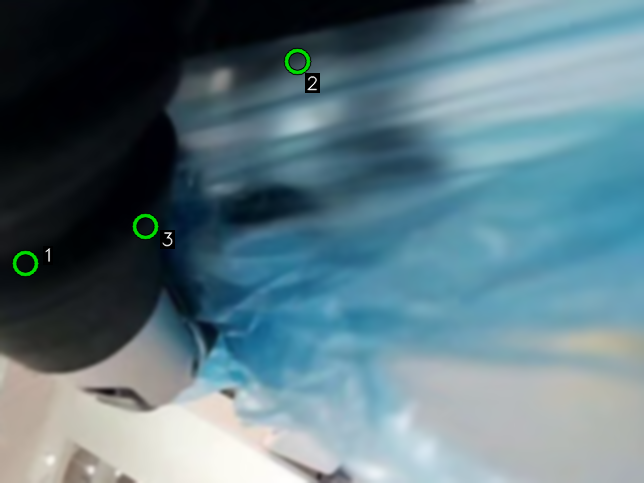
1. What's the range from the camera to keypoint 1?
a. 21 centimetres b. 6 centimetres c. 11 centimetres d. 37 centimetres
b
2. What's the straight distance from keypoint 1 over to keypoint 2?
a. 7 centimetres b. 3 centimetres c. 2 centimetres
a
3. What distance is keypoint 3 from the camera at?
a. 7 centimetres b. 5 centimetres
a
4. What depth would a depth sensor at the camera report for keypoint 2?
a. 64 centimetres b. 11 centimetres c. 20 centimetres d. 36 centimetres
b
